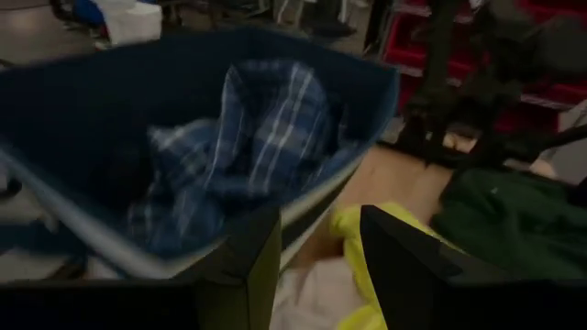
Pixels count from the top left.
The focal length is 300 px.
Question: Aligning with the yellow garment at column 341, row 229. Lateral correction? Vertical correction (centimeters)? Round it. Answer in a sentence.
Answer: It needs 6cm to the right and 18cm down.

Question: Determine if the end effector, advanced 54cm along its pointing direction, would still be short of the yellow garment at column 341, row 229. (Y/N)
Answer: N.

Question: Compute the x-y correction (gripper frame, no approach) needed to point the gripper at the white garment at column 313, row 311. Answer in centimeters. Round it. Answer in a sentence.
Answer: You'd move 1cm to the right and 22cm down.

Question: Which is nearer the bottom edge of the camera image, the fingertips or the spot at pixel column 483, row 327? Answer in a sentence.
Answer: The spot at pixel column 483, row 327 is nearer the bottom of the camera image than the fingertips.

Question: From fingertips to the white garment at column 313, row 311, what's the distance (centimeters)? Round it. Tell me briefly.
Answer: Around 29cm, I'd say.

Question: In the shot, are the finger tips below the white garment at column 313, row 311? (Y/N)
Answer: N.

